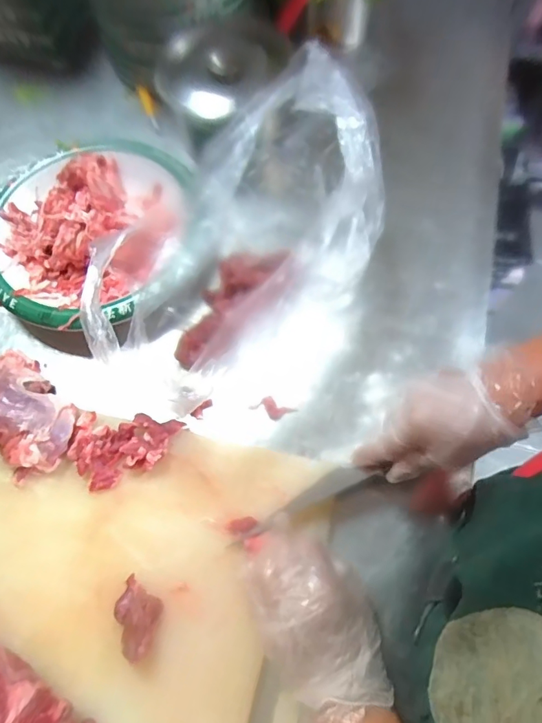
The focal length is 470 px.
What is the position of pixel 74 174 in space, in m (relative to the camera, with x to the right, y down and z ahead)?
(-0.251, -0.238, 0.596)

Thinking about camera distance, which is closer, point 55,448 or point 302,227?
point 55,448

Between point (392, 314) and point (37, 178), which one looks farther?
point (37, 178)

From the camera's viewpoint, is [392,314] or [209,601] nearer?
[209,601]

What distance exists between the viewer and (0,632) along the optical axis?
0.402 metres

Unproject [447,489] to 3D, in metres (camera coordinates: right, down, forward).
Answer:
(0.169, 0.123, 0.448)

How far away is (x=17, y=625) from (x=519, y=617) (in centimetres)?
39.6

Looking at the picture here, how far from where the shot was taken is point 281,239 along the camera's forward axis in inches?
22.59

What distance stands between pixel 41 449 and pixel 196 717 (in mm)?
263

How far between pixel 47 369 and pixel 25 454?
0.112 metres

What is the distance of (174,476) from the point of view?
1.442ft

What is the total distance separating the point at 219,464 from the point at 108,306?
201 mm

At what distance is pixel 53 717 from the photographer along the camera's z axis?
34.5 cm

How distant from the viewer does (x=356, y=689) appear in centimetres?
31.5

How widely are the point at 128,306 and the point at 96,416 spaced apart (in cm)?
11.6

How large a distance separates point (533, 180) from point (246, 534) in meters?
2.140

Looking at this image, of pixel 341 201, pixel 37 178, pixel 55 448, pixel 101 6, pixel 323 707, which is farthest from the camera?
pixel 101 6

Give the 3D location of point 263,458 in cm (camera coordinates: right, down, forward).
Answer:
(-0.7, 9.2, 44.4)

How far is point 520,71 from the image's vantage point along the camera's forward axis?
2.217 meters

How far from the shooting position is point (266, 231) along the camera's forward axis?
57.3 cm

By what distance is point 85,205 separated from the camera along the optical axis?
55.7cm

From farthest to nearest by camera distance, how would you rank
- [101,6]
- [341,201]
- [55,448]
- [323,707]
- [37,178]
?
[101,6] → [37,178] → [55,448] → [341,201] → [323,707]

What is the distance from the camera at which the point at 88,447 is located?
44.3 cm
